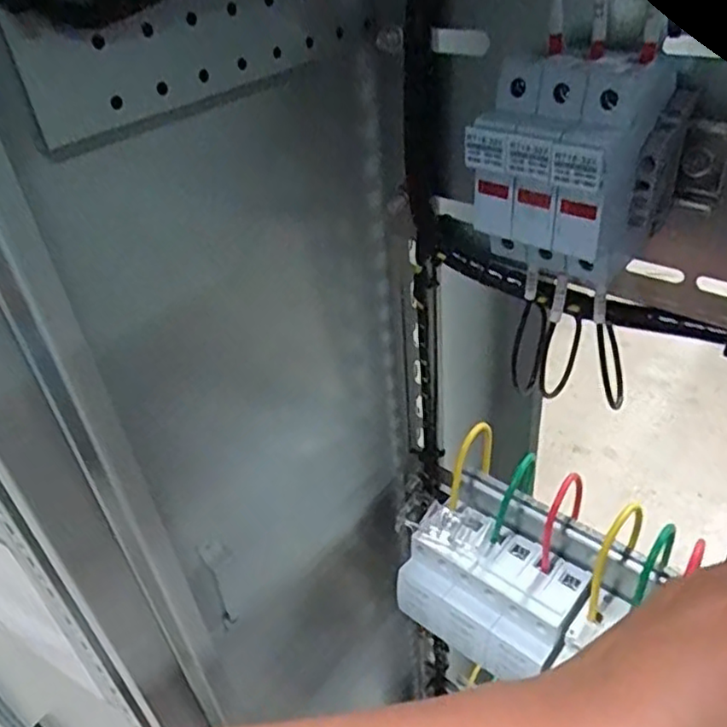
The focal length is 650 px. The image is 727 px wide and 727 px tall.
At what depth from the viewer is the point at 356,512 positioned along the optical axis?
0.49 metres

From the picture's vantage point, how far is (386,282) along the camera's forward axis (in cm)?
42.3

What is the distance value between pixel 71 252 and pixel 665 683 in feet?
0.86

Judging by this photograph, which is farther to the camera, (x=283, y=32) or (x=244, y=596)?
(x=244, y=596)

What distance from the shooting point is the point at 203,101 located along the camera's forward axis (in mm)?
270

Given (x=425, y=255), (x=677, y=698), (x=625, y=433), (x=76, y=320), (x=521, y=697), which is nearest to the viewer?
(x=677, y=698)

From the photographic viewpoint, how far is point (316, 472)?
44.3 centimetres

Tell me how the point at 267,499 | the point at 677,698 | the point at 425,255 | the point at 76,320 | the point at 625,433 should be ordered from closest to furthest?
the point at 677,698, the point at 76,320, the point at 425,255, the point at 267,499, the point at 625,433

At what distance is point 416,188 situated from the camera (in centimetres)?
34.4

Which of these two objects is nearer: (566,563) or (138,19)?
(138,19)

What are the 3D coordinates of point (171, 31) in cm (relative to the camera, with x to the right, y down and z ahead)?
(-7.3, -12.6, 24.7)

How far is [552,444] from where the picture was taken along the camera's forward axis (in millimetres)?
1905

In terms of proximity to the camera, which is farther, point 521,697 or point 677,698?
point 521,697

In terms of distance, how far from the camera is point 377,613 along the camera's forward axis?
0.57m

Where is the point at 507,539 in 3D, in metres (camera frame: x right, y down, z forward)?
(0.097, 0.119, 0.438)

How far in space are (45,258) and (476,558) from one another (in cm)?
31.1

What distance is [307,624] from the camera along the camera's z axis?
1.597 feet

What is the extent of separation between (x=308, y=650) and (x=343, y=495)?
0.13 m

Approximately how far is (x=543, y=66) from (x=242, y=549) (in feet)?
1.03

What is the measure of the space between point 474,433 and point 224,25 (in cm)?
28.1

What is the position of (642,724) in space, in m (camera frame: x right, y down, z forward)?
(0.085, 0.110, 0.198)

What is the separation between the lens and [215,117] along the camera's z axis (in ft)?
0.92

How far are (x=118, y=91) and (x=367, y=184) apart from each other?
0.555 feet
